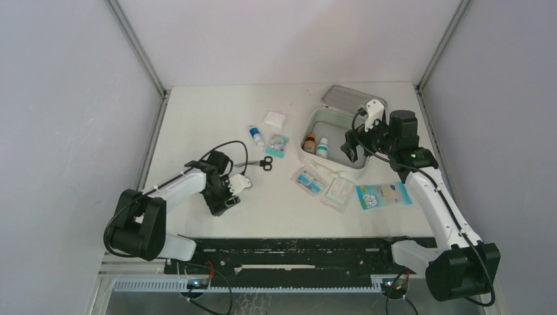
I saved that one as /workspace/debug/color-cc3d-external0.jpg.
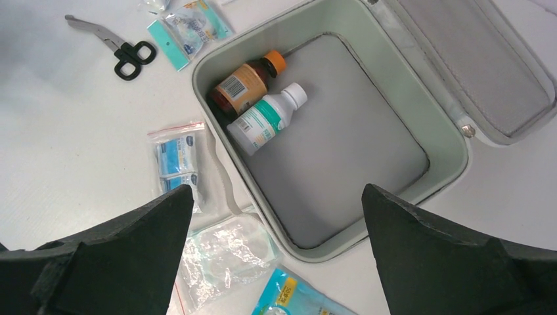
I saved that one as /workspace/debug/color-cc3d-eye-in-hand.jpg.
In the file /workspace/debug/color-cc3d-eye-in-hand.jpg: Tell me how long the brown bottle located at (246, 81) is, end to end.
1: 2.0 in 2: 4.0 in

2: 4.0 in

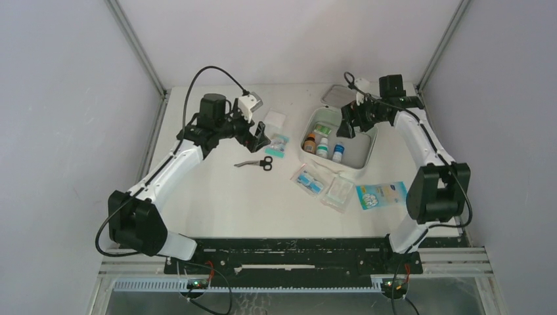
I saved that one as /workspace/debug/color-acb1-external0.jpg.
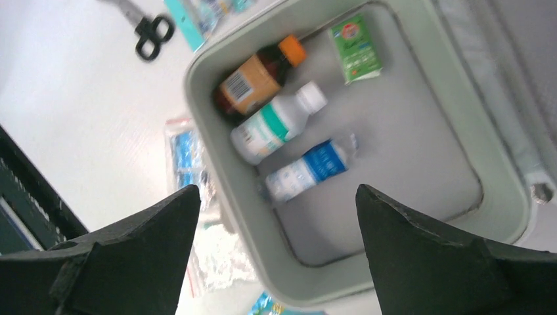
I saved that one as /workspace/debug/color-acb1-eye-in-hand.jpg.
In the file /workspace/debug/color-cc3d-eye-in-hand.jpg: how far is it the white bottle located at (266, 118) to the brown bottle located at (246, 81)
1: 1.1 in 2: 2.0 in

2: 2.0 in

